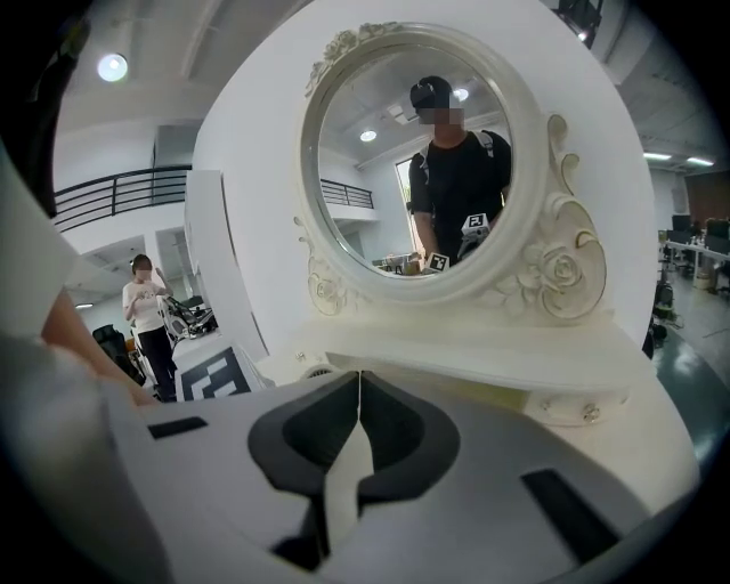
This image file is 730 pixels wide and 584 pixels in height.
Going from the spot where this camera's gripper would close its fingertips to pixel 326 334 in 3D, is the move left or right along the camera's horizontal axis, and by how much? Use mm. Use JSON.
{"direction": "left", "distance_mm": 89}

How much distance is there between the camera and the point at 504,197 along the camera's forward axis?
201 mm

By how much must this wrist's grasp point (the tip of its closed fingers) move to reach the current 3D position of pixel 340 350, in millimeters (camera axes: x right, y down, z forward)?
(-41, 70, 219)

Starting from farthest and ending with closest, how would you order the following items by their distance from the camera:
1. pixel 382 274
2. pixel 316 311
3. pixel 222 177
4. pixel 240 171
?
1. pixel 222 177
2. pixel 240 171
3. pixel 316 311
4. pixel 382 274

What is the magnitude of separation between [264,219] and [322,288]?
41.5cm

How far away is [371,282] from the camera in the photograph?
37.6 centimetres

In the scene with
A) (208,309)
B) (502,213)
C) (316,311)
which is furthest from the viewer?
(208,309)

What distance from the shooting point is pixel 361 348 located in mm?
315

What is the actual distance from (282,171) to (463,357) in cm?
66.0

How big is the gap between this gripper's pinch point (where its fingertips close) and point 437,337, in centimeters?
24.6

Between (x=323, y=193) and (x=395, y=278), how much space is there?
0.295 metres

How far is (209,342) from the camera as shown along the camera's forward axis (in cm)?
84.2

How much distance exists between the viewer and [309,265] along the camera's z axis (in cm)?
48.9

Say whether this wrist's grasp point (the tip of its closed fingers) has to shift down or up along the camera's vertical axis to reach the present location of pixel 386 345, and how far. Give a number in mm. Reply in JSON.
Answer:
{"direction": "down", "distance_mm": 52}

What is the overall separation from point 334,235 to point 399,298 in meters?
0.229

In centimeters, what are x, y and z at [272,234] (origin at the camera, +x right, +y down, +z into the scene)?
(-35.2, -20.4, 59.2)

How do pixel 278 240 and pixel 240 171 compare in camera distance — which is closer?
pixel 278 240

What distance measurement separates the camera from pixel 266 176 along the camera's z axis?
0.519 meters

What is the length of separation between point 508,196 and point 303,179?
454mm

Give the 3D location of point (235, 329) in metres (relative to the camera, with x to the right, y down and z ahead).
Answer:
(-0.874, 0.277, 0.991)

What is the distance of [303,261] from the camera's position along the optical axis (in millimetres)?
508

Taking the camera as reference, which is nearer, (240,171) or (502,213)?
(502,213)

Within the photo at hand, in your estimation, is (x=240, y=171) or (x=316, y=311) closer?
(x=316, y=311)

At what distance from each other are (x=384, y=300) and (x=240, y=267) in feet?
3.607

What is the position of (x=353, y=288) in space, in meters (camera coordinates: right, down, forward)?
(-0.029, 0.000, 0.411)

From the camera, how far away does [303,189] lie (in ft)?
1.331

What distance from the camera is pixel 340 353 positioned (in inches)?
12.70
